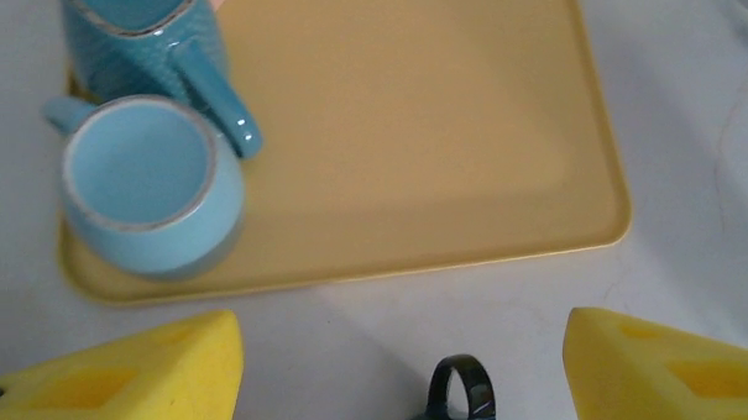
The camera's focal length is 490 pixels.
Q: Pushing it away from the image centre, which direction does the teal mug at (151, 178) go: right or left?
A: Left
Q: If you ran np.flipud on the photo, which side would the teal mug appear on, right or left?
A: Left
